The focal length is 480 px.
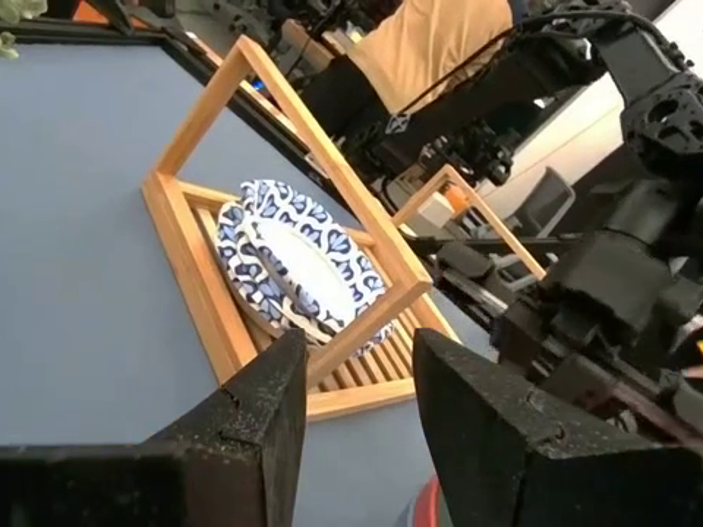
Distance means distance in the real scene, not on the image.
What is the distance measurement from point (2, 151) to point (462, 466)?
389mm

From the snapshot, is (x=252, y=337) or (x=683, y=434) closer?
(x=683, y=434)

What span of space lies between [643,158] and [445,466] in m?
0.33

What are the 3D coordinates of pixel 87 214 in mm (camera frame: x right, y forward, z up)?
(-202, 347, 37)

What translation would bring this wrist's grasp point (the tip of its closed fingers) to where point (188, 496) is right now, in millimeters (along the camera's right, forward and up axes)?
(-15, -75, 2)

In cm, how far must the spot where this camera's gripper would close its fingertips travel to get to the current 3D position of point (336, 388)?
31.2

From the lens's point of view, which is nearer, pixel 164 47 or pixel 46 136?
pixel 46 136

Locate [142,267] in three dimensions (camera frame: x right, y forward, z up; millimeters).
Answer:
(-160, 352, -3)

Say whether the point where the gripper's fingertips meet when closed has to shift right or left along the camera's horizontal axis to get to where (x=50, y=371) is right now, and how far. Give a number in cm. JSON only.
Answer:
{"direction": "left", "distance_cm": 16.9}

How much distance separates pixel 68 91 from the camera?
0.43 m

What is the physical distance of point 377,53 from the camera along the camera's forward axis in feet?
5.42

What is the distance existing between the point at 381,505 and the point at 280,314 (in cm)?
16.8

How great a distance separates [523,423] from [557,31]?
53.7 centimetres

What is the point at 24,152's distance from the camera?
0.34 meters

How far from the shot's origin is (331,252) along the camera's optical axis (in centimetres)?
49.9

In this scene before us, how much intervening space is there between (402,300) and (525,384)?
0.18 metres

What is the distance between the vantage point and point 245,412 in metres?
0.07

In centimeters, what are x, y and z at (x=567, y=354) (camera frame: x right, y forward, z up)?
(12.0, 27.3, -5.1)

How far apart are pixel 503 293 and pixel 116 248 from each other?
0.28m

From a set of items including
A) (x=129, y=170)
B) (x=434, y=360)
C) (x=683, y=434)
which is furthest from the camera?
(x=129, y=170)

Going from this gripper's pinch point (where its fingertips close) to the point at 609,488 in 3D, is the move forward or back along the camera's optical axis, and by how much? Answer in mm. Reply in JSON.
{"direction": "back", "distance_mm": 62}

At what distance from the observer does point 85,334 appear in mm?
280

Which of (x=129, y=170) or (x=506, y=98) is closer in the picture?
(x=129, y=170)

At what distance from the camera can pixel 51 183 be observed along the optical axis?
342 mm

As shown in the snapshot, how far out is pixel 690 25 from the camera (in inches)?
142.01

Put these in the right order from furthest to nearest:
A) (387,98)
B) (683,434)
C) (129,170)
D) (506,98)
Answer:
(387,98), (506,98), (129,170), (683,434)

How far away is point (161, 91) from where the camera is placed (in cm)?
57.2
